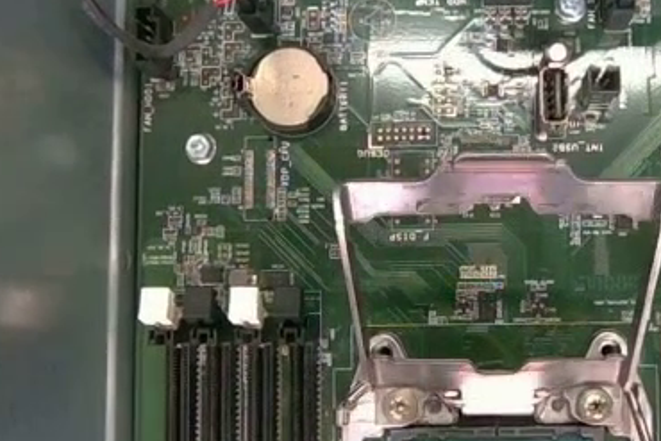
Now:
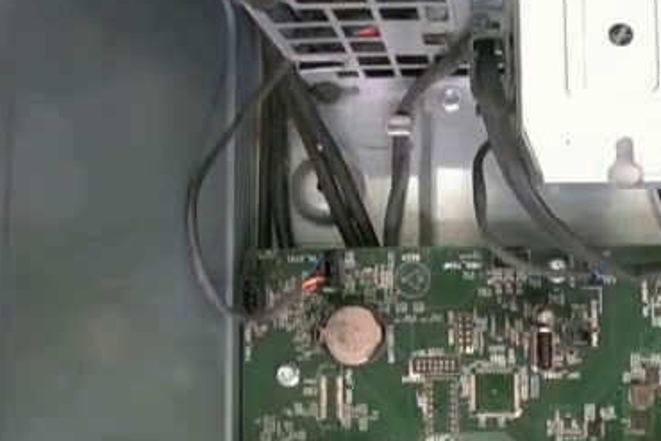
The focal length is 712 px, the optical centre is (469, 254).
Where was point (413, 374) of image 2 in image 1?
[373, 146]
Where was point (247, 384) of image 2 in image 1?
[145, 163]
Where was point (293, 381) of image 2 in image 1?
[208, 156]
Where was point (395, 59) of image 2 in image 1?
out of view
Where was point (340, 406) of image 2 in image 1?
[272, 191]
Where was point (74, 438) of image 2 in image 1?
out of view
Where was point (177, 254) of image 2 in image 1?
out of view
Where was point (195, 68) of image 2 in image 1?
out of view
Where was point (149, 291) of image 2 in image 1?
out of view
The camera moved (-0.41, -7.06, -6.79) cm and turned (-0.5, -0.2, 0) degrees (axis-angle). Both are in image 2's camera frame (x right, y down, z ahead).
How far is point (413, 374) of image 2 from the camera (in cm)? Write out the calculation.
In image 1: (373, 146)
Lens distortion: small
Without the rotation = (373, 146) rotated by (0.5, 0.2, 0) degrees = (375, 140)
Shift in y = 140 − 374 = -234 px
Pixels from centre = 140 − 254 = -114 px
Depth = (focal length × move down − pixels from centre × move ahead) ÷ shift = (712 × (-7.06) − (-114) × (-6.79)) ÷ (-234) = (-5026.72 − 774.06) ÷ (-234) = -5800.78 ÷ (-234) = 24.8 cm
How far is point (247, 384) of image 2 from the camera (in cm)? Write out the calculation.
In image 1: (145, 163)
Lens distortion: small
Without the rotation = (145, 163) rotated by (0.5, 0.2, 0) degrees = (148, 157)
Shift in y = 157 − 384 = -227 px
Pixels from centre = 157 − 254 = -97 px
Depth = (focal length × move down − pixels from centre × move ahead) ÷ shift = (712 × (-7.06) − (-97) × (-6.79)) ÷ (-227) = (-5026.72 − 658.63) ÷ (-227) = -5685.35 ÷ (-227) = 25.0 cm
